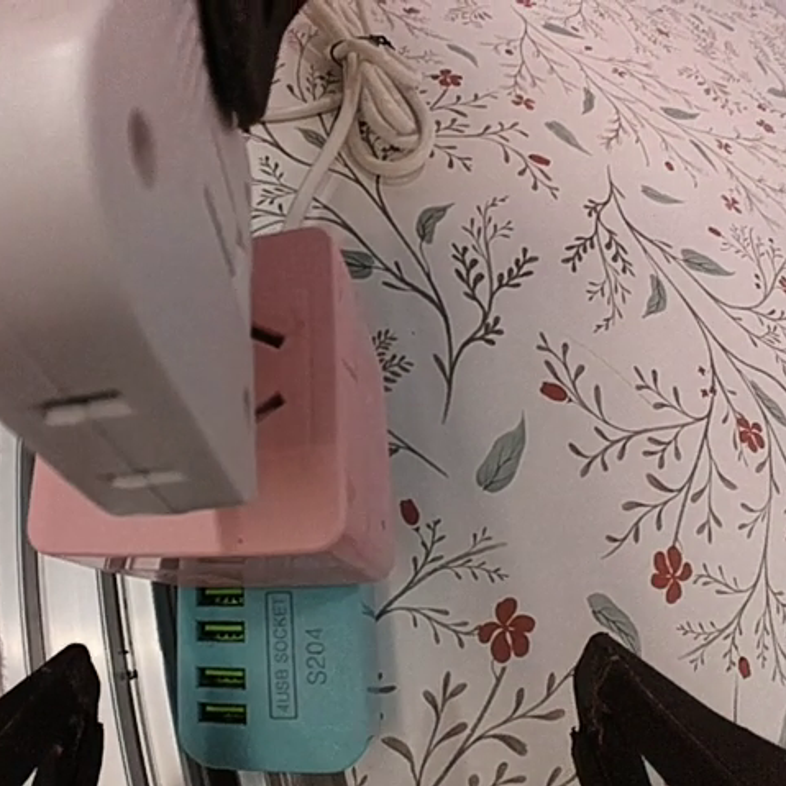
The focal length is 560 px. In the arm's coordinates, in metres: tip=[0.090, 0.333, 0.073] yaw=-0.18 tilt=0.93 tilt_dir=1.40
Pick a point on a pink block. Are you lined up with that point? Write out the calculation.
Pink block: pixel (317, 525)
Spot straight below the gripper: (337, 677)
Error right in the image ≈ -0.002 m
Error up in the image ≈ 0.023 m
Image right, in the arm's axes = (cos(yaw), sin(yaw)) = (cos(-0.18), sin(-0.18)) = (0.984, -0.179)
Image up, in the arm's axes = (-sin(yaw), cos(yaw)) = (0.179, 0.984)
Move = error right × image right + error up × image up = -0.002 × (0.984, -0.179) + 0.023 × (0.179, 0.984) = (0.002, 0.023) m
Goal = tip + move = (0.090, 0.333) + (0.002, 0.023) = (0.092, 0.356) m
Length of the move = √(0.002² + 0.023²) = 0.023 m
Lined up (within 0.02 m)? 0.023 ≥ 0.02, so no
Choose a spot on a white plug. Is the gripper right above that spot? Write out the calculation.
White plug: pixel (61, 171)
Spot straight below the gripper: (337, 677)
Error right in the image ≈ -0.013 m
Error up in the image ≈ 0.024 m
Image right, in the arm's axes = (cos(yaw), sin(yaw)) = (cos(-0.18), sin(-0.18)) = (0.984, -0.179)
Image up, in the arm's axes = (-sin(yaw), cos(yaw)) = (0.179, 0.984)
Move = error right × image right + error up × image up = -0.013 × (0.984, -0.179) + 0.024 × (0.179, 0.984) = (-0.008, 0.026) m
Goal = tip + move = (0.090, 0.333) + (-0.008, 0.026) = (0.082, 0.359) m
Length of the move = √((-0.008)² + 0.026²) = 0.027 m
Lined up (within 0.02 m)? 0.027 ≥ 0.02, so no
